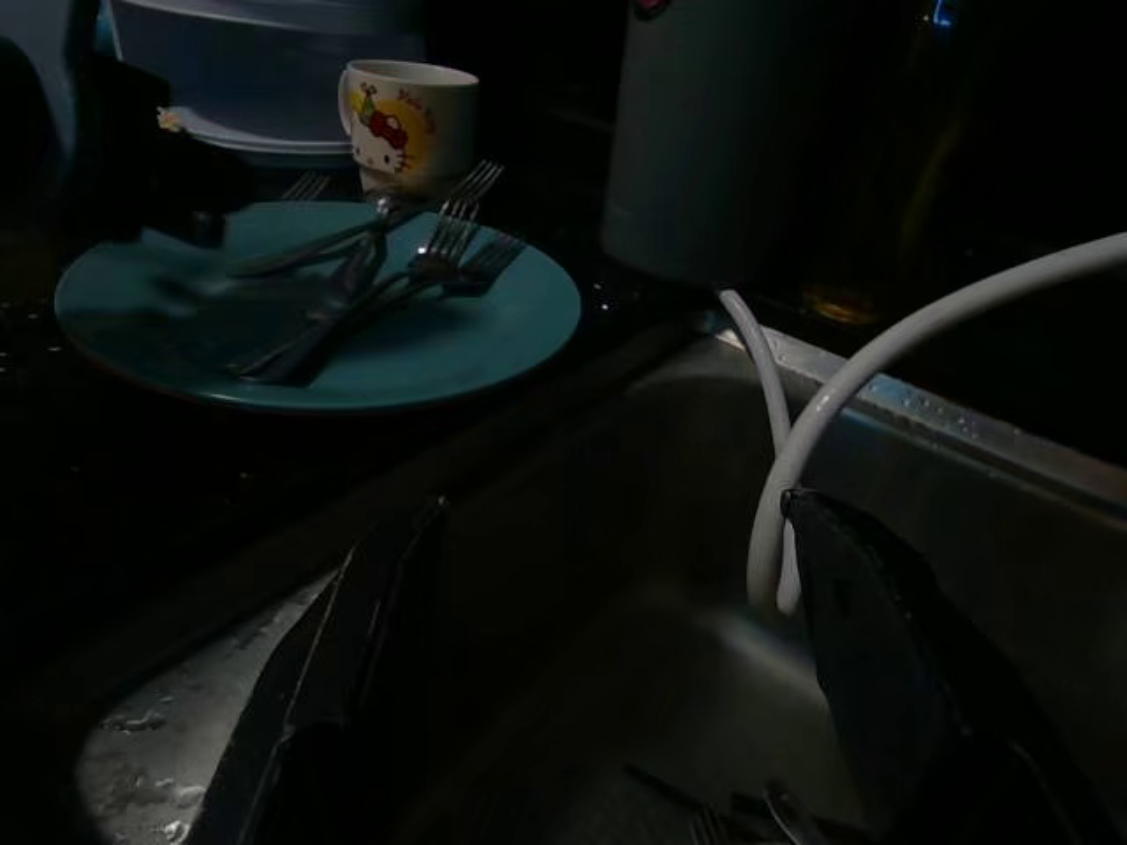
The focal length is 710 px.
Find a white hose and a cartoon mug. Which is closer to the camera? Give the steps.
White hose: pixel (1094, 256), depth ≈ 24.6 cm
Cartoon mug: pixel (405, 110), depth ≈ 43.6 cm
Compare the depths: 24.6 < 43.6
Answer: white hose
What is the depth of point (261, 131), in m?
0.508
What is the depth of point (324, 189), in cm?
47.2
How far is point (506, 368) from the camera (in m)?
0.270
